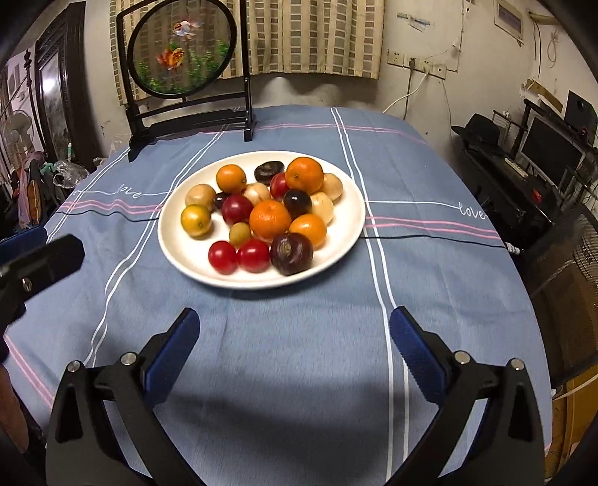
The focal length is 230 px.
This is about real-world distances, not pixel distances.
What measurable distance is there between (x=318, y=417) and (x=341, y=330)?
7.8 centimetres

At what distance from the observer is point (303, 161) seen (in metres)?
0.24

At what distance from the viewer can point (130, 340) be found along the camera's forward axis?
0.17 meters

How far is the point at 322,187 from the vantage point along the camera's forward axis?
0.27 metres

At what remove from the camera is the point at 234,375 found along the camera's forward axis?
0.16 m

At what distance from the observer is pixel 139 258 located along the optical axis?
24.9 cm

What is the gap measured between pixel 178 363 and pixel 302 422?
11.8cm

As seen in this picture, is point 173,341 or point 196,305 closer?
point 173,341

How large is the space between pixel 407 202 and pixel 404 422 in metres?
0.28

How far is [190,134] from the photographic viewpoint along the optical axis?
20.93 inches

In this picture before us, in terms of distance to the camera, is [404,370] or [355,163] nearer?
[404,370]

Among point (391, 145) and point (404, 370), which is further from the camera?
point (391, 145)

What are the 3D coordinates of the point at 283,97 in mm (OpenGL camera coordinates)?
(-67, 743, -988)

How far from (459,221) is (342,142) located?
275mm

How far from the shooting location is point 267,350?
0.586 feet

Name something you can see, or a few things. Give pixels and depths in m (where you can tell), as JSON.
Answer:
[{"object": "black-framed round goldfish screen", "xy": [183, 49]}, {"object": "white plate", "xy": [351, 224], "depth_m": 0.250}]

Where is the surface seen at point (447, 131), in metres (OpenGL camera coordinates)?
(0.858, 0.644, -0.981)

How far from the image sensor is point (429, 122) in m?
0.97
